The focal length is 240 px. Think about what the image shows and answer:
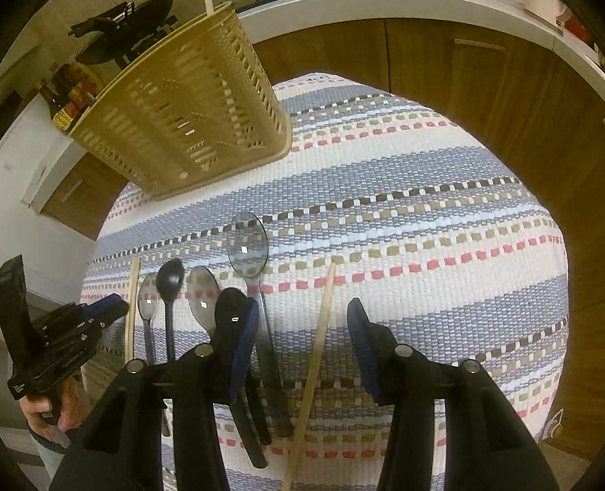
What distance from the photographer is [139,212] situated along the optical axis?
10.25 inches

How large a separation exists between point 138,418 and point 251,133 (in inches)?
7.95

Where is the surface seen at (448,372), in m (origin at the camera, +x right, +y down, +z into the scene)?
(0.054, 0.047, 0.067)

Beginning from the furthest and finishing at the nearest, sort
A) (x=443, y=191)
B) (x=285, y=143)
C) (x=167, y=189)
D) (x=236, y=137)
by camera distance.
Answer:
(x=167, y=189) > (x=285, y=143) > (x=236, y=137) > (x=443, y=191)

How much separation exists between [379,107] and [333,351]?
223 millimetres

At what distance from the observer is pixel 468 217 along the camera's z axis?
14.4 cm

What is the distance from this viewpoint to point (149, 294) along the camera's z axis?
0.675 feet

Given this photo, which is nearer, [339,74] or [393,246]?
[393,246]

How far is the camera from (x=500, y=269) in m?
0.12

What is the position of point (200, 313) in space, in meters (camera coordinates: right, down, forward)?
(-0.079, 0.052, 0.168)

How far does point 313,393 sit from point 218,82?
0.22m

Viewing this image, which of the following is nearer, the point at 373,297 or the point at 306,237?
the point at 373,297

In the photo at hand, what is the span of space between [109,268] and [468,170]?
41.9 centimetres

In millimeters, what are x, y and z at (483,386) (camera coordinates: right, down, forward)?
(61, 47, 52)

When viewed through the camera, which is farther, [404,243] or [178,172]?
[178,172]

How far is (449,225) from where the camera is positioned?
0.15 m

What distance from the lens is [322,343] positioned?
0.15 meters

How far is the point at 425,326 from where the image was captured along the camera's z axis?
131 millimetres

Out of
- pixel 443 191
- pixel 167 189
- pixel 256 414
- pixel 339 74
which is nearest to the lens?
pixel 256 414

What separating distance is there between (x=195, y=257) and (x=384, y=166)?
181 millimetres

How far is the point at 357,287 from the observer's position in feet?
0.50

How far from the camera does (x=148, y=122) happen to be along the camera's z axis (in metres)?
0.14

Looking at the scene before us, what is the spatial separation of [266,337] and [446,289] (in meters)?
0.13
